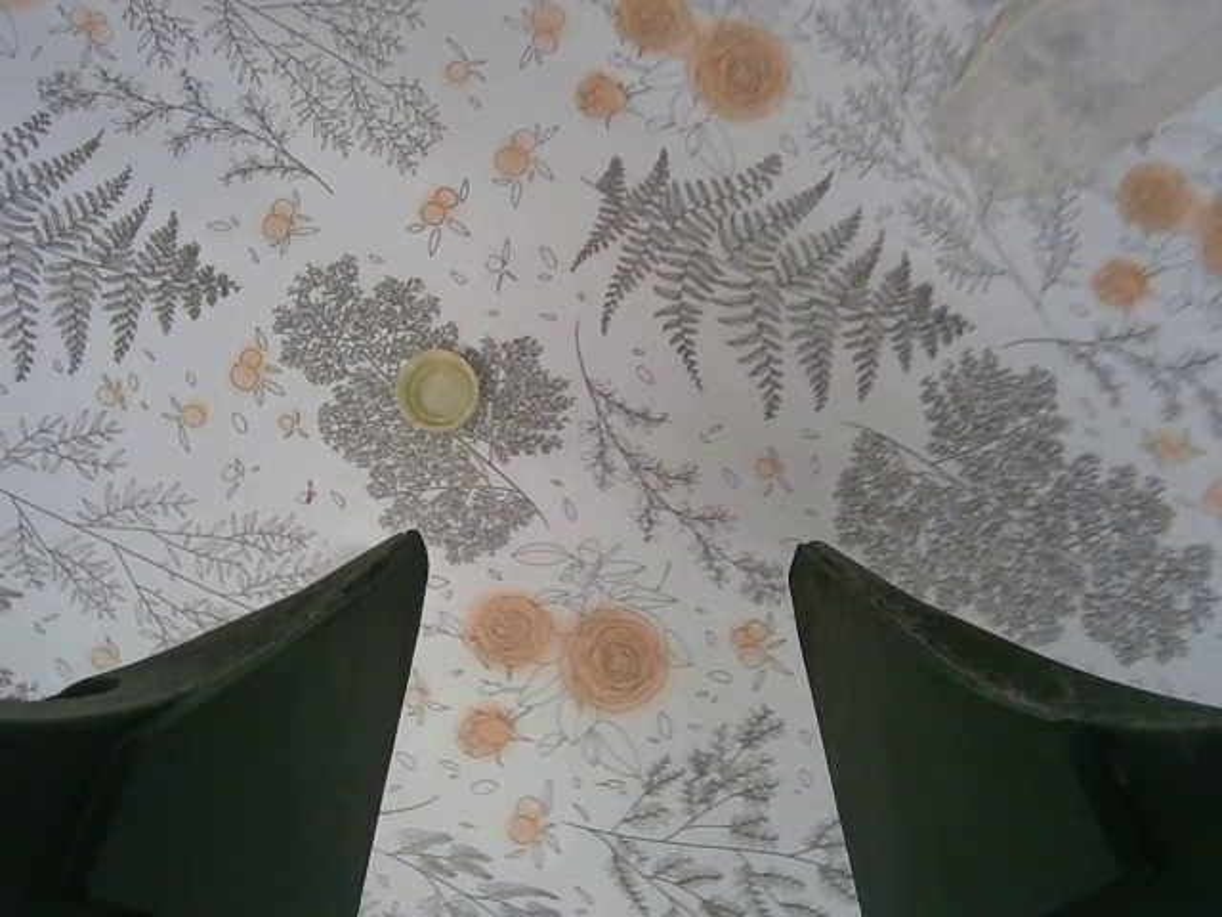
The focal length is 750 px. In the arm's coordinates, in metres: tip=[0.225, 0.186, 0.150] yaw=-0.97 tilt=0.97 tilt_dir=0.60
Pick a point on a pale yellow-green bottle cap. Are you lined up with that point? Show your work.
Pale yellow-green bottle cap: pixel (440, 388)
Spot straight below the gripper: (606, 541)
Gap right in the picture ≈ -0.065 m
Gap up in the picture ≈ 0.058 m
Picture right, in the arm's axes = (cos(yaw), sin(yaw)) = (cos(-0.97), sin(-0.97)) = (0.565, -0.825)
Picture up, in the arm's axes = (-sin(yaw), cos(yaw)) = (0.825, 0.565)
Move = gap right × picture right + gap up × picture up = -0.065 × (0.565, -0.825) + 0.058 × (0.825, 0.565) = (0.011, 0.086) m
Goal = tip + move = (0.225, 0.186) + (0.011, 0.086) = (0.236, 0.272) m
Length of the move = √(0.011² + 0.086²) = 0.087 m
Lined up (within 0.02 m)? 0.087 ≥ 0.02, so no
